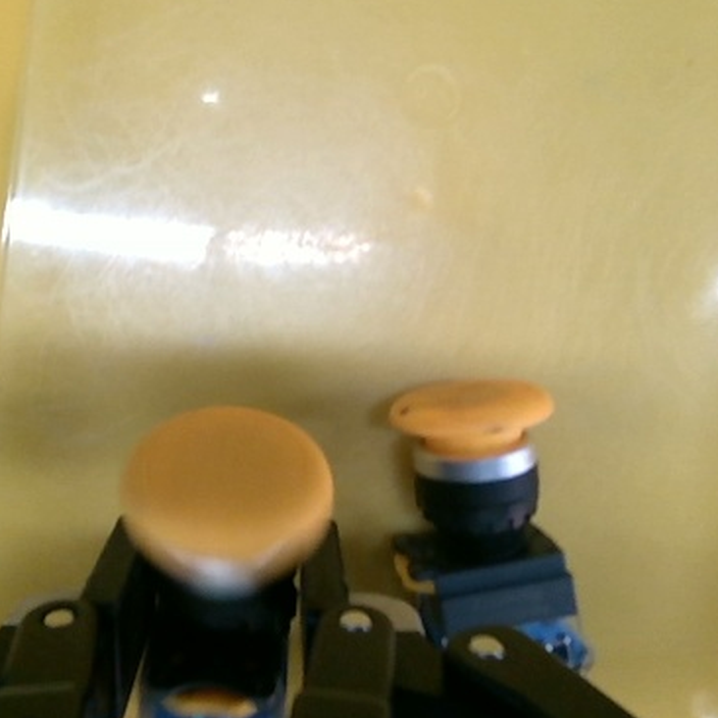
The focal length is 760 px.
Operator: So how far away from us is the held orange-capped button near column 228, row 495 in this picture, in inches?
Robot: 5
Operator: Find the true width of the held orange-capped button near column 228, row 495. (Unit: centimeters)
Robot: 4
